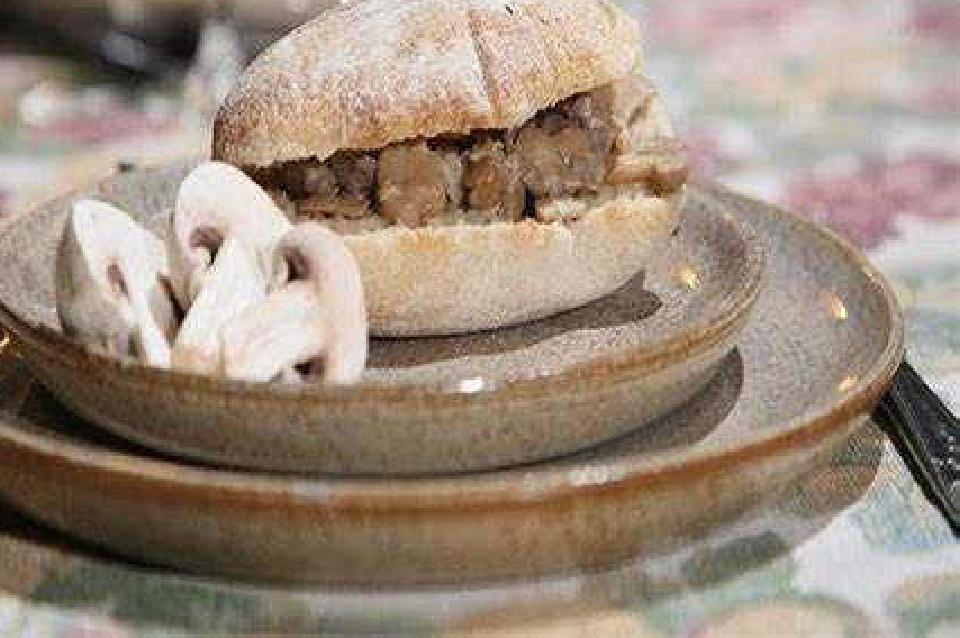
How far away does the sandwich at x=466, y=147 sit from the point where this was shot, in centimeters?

79.0

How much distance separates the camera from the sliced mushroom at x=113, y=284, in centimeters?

73.7

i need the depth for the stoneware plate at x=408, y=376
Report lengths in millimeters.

763

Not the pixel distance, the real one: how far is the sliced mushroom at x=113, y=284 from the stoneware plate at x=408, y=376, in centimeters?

7.9

